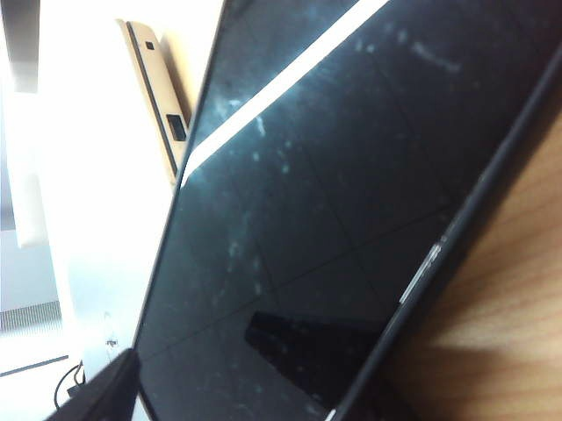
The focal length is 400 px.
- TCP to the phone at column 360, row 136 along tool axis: 14 millimetres
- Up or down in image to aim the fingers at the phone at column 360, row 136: up
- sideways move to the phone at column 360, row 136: 24 millimetres right
